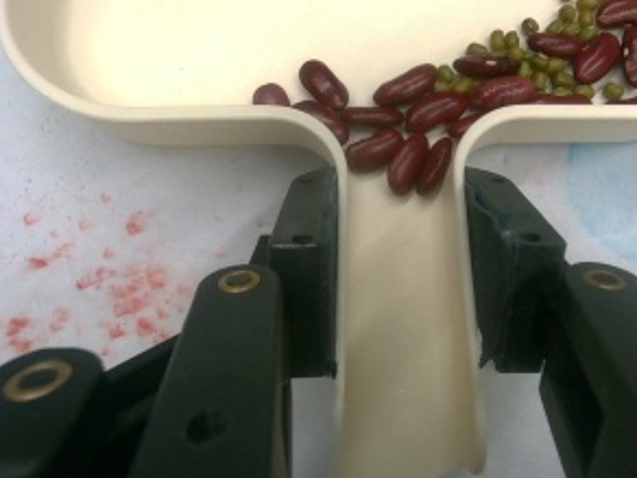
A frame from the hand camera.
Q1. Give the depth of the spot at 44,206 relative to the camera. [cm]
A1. Roughly 12.6 cm.

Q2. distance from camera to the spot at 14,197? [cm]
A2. 12.7 cm.

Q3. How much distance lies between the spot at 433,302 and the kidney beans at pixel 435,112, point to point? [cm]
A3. Around 4.1 cm.

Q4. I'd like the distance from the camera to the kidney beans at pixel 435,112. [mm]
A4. The depth is 101 mm.

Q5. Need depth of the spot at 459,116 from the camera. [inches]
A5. It's roughly 4.0 in from the lens.

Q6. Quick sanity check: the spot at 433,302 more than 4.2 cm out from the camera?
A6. Yep.

